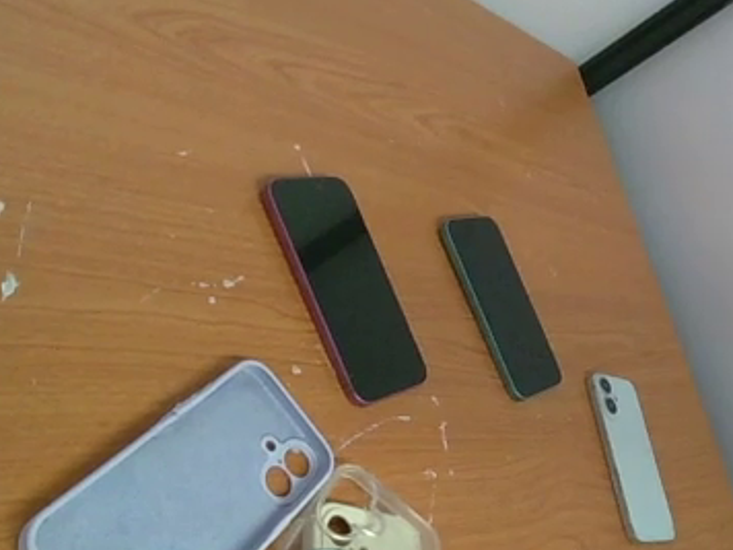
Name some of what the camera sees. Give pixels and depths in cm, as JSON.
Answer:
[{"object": "pale phone", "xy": [631, 454], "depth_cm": 64.6}, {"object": "lavender phone case", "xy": [184, 507], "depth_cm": 36.9}]

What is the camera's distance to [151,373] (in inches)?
15.42

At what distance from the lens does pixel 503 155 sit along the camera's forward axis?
73.3 cm

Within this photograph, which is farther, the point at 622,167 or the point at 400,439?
the point at 622,167

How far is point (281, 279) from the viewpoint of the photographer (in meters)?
0.477

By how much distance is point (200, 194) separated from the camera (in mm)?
465

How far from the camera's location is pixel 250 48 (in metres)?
0.551

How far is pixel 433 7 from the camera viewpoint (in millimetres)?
763

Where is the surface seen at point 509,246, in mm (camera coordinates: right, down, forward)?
(121, -24, 672)

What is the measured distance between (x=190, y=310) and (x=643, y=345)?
500 millimetres

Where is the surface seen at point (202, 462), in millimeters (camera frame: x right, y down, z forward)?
(-76, 89, 386)

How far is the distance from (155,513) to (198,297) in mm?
117

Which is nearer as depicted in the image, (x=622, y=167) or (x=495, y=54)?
(x=495, y=54)

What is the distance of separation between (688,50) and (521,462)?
1.988 ft

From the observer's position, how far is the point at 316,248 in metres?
0.496

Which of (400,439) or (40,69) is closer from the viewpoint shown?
(40,69)

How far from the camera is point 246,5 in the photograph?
571 mm

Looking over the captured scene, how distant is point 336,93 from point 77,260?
10.33 inches
